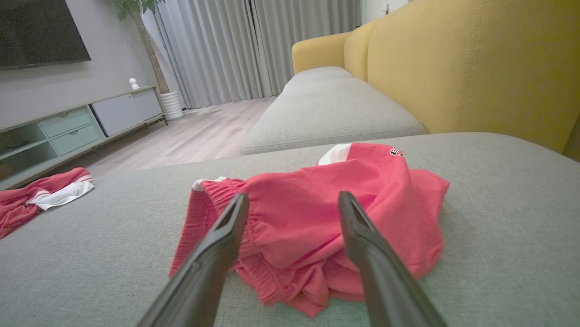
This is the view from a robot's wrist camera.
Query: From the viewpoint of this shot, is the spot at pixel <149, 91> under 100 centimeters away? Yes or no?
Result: no
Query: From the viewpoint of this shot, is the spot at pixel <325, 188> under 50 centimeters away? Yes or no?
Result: yes
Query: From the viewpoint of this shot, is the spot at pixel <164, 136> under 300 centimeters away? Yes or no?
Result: yes
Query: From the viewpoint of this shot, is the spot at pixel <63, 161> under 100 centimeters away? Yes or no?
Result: no
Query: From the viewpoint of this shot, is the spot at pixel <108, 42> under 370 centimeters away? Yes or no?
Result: yes
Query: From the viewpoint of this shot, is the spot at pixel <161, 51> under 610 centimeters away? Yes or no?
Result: yes
